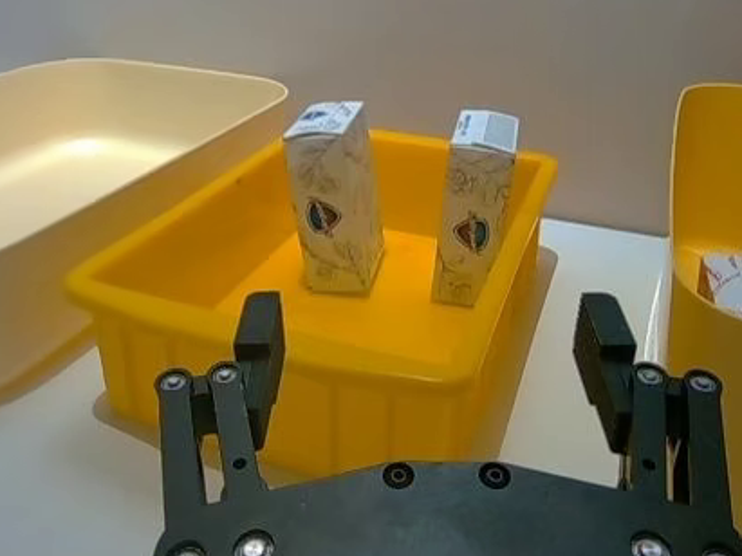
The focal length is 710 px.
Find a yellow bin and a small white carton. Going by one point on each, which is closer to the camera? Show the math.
Yellow bin: at (394, 376), depth ≈ 24.4 cm
Small white carton: at (325, 145), depth ≈ 37.9 cm
Comparison: 24.4 < 37.9
Answer: yellow bin
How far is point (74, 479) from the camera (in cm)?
29.1
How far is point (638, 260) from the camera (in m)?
0.477
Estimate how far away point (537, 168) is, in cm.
44.0
